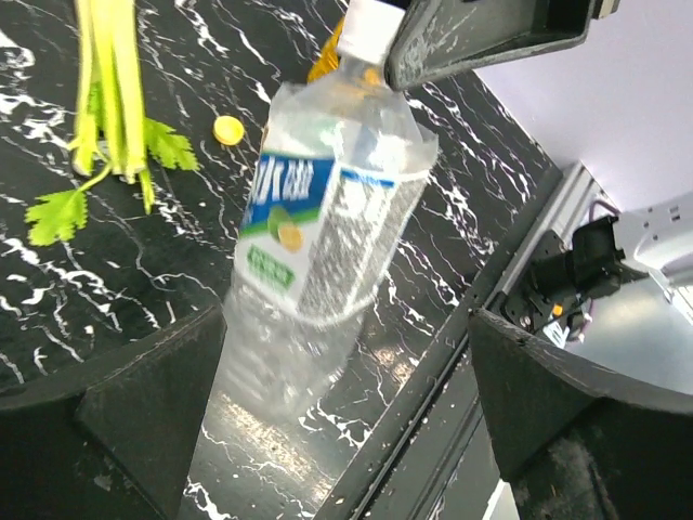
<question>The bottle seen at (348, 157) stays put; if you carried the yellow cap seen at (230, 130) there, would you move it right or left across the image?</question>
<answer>right</answer>
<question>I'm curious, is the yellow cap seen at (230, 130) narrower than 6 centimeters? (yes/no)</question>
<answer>yes</answer>
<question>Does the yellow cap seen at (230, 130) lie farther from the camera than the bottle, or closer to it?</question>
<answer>farther</answer>
